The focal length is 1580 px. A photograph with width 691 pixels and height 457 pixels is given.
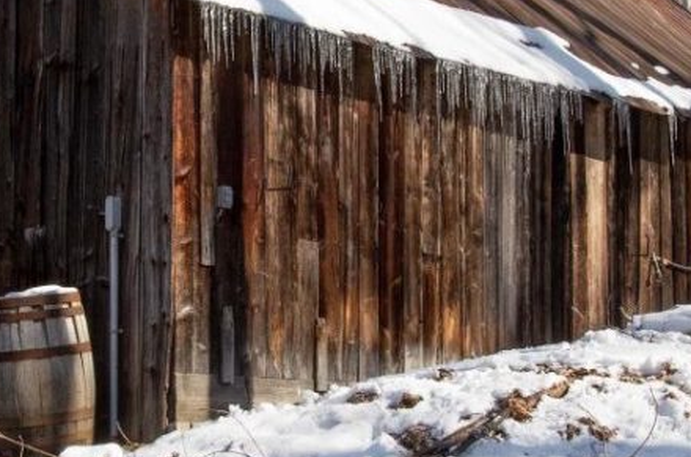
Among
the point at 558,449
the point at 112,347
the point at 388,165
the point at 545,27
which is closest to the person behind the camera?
the point at 558,449

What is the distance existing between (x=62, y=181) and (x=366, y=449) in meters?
3.95

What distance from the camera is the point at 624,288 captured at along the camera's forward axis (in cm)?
1467

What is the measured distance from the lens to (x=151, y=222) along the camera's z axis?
9.74 m

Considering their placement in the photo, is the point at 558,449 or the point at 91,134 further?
the point at 91,134

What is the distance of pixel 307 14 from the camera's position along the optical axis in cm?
993

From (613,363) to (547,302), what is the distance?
5.36 meters

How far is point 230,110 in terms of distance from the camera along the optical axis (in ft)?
33.5

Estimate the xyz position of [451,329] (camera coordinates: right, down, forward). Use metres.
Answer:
(0.81, 0.76, 12.19)

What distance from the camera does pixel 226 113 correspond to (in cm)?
1019

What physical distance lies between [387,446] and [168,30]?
146 inches

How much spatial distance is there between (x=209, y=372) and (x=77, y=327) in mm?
915

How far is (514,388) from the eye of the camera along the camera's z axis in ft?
24.5

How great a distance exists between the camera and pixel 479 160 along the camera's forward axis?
12.6 meters

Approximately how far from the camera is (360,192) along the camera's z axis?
11.3 metres

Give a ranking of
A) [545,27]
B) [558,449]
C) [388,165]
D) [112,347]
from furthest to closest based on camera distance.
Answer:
[545,27]
[388,165]
[112,347]
[558,449]

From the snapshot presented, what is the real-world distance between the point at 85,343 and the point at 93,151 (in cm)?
131

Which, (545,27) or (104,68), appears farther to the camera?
(545,27)

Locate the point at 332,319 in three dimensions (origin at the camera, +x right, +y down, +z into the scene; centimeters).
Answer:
(-9, 62, 1089)

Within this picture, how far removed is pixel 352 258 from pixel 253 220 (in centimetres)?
115

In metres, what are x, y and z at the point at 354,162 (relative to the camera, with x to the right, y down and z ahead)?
(0.06, -0.47, 11.21)

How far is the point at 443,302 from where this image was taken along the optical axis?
39.9 ft

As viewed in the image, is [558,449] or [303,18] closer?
[558,449]
